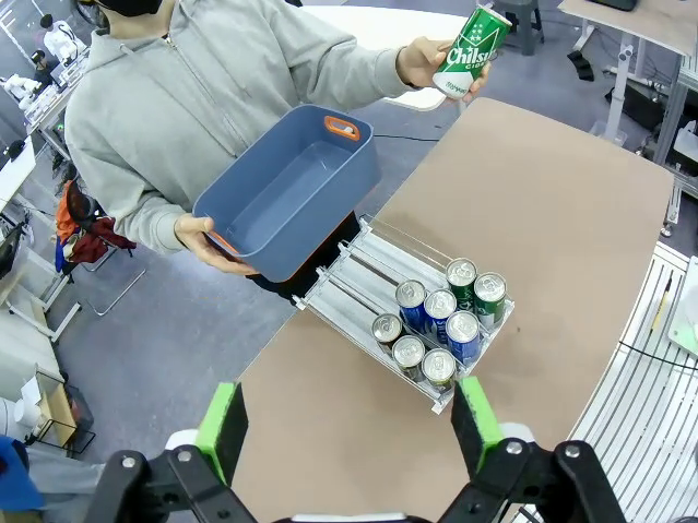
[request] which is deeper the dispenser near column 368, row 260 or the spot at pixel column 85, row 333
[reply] The spot at pixel column 85, row 333 is the more distant one.
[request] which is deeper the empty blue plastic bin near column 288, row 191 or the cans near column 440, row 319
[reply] The empty blue plastic bin is the more distant one.
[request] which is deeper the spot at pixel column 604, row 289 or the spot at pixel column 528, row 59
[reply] The spot at pixel column 528, row 59 is the more distant one.
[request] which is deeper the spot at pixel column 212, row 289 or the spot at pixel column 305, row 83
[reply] The spot at pixel column 212, row 289 is the more distant one.
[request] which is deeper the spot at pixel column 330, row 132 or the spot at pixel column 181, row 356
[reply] The spot at pixel column 181, row 356 is the more distant one.
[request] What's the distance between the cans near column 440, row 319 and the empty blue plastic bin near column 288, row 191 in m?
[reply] Estimated: 0.371 m.
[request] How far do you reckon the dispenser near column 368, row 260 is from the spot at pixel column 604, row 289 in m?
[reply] approx 0.501 m
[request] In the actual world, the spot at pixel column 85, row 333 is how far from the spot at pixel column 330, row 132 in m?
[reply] Close to 2.459 m.
